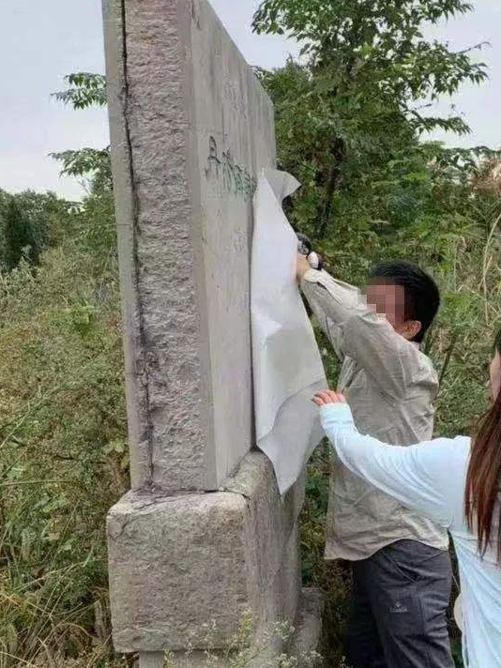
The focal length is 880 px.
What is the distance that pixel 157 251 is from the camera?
2.01 metres

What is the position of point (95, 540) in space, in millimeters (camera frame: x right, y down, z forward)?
(-521, 702, 3051)

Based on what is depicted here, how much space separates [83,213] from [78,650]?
347cm

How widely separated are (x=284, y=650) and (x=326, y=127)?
2239 millimetres

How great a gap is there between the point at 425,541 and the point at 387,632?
0.31 metres

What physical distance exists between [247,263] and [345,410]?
2.13 ft

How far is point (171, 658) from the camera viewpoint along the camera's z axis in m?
2.01

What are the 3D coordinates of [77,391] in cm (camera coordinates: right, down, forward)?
(-61, 21, 323)

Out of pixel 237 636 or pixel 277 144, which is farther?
pixel 277 144

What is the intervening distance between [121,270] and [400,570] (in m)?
1.38

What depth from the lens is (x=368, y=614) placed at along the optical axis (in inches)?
118

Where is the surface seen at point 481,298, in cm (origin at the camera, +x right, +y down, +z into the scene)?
(115, -18, 429)

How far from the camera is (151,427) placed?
2.06 m

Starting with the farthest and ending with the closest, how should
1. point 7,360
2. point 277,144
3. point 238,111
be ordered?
1. point 7,360
2. point 277,144
3. point 238,111

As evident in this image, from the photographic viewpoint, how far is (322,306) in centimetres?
268

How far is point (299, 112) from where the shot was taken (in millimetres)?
3974

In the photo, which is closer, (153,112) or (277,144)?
(153,112)

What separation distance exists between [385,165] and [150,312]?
247cm

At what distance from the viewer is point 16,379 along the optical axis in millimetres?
4389

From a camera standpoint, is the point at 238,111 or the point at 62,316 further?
the point at 62,316

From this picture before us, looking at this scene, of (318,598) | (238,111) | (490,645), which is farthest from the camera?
(318,598)

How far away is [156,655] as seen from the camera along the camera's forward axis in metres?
2.06

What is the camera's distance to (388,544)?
2.78 metres
